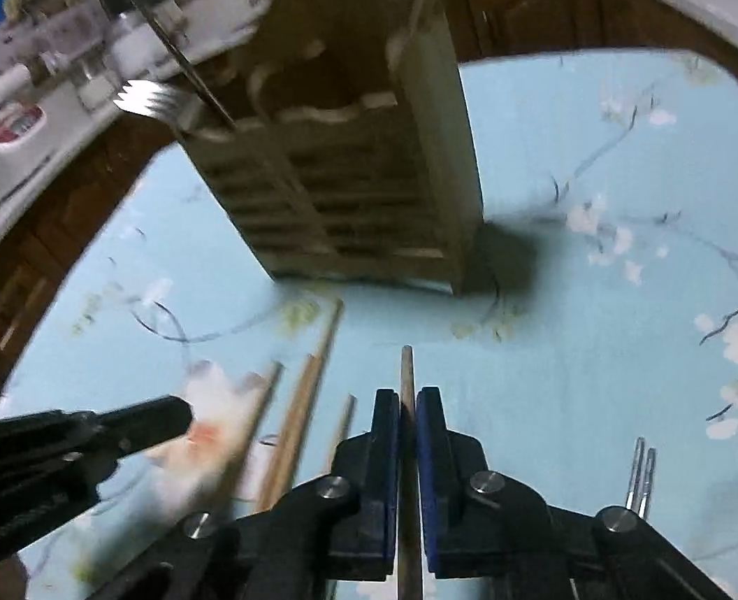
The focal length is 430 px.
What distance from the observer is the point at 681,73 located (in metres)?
0.32

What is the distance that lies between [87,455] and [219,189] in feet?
0.56

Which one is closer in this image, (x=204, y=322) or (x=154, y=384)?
(x=154, y=384)

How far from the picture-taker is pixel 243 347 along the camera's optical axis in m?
0.26

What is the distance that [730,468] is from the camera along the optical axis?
120 millimetres

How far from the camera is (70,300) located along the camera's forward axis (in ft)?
1.32

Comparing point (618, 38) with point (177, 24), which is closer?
point (618, 38)

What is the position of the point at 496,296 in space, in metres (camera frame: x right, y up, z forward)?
(0.068, 0.002, 0.222)

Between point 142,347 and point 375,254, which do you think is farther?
point 142,347

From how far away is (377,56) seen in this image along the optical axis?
0.651 feet

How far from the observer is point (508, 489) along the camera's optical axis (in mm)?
75

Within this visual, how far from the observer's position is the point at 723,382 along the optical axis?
0.469 ft

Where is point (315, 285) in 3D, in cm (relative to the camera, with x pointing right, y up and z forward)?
(-3.5, 0.9, 27.7)

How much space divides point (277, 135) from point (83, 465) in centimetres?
16.5

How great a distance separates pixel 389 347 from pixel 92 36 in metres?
2.38

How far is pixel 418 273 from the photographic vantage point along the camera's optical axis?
236mm

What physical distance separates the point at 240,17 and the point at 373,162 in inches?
73.40

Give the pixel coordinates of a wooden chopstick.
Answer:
(408,370)
